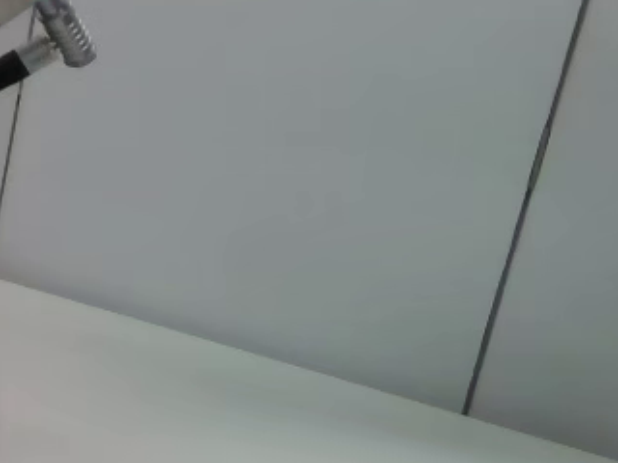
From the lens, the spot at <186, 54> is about 0.877 metres away.
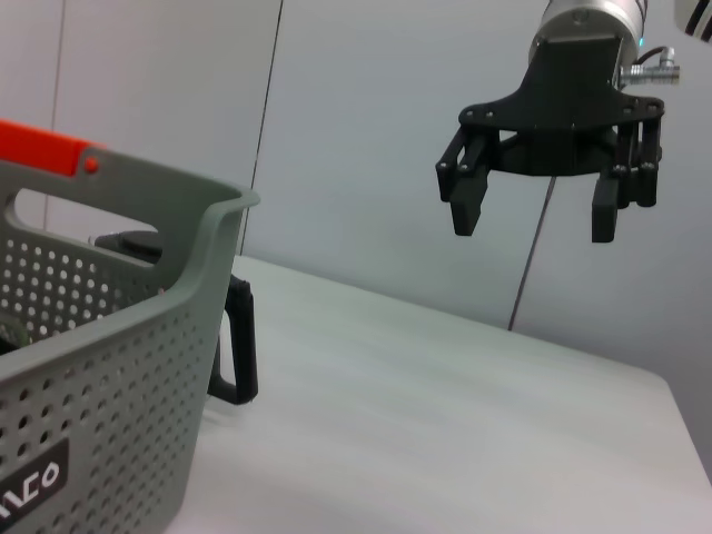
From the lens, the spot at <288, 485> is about 0.446 metres away.
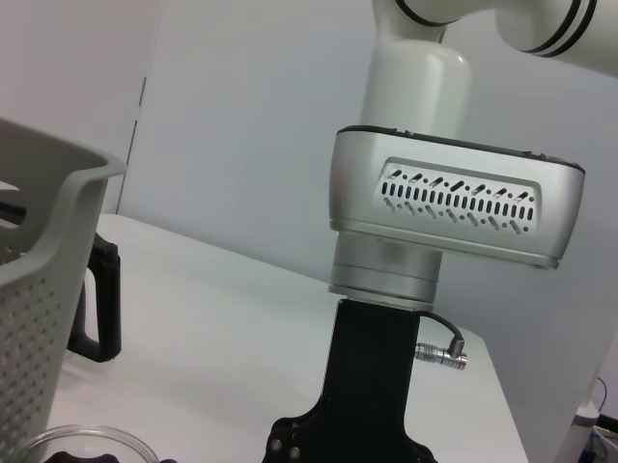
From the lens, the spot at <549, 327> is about 0.850 metres away.
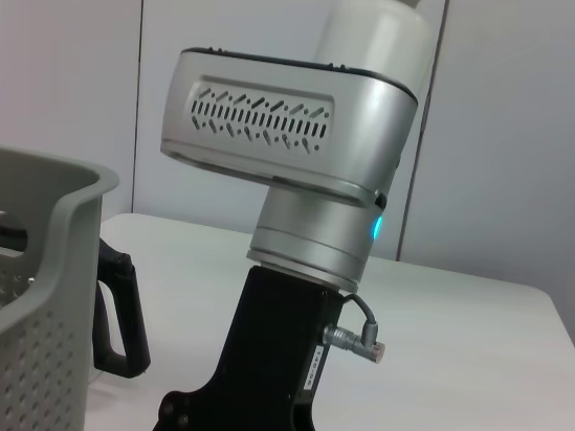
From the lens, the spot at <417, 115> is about 0.818 metres away.
